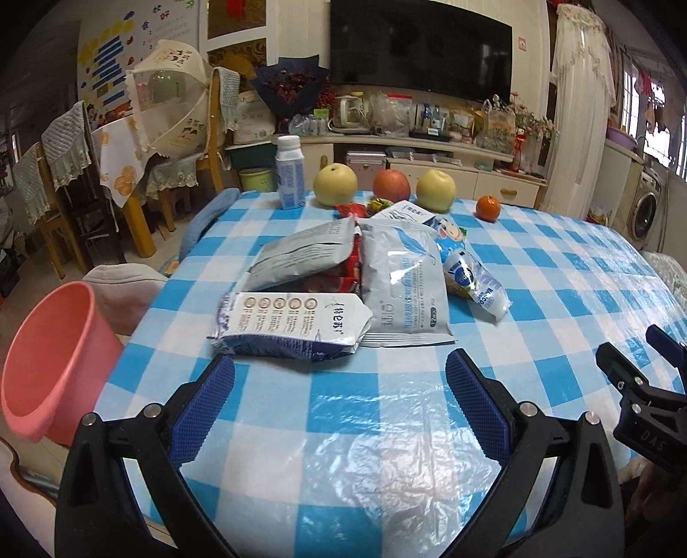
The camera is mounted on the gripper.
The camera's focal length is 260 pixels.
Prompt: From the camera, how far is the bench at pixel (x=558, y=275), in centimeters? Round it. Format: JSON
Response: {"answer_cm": 32}

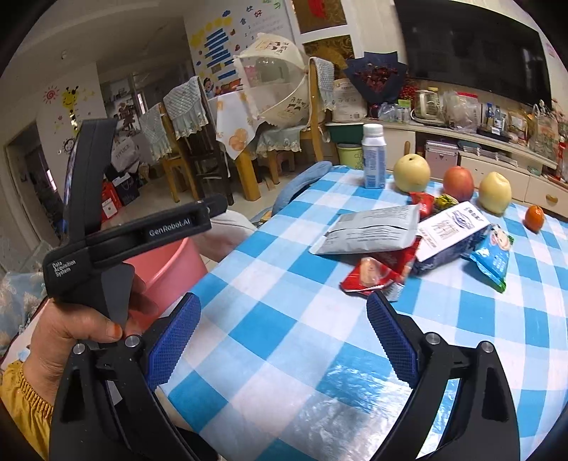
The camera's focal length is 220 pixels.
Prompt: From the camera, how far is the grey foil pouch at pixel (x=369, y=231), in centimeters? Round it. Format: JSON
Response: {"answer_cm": 25}

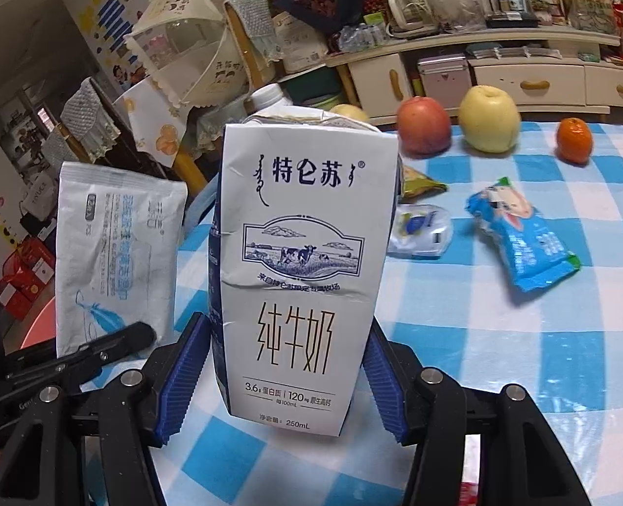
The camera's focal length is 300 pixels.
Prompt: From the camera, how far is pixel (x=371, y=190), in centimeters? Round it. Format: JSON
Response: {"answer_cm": 9}

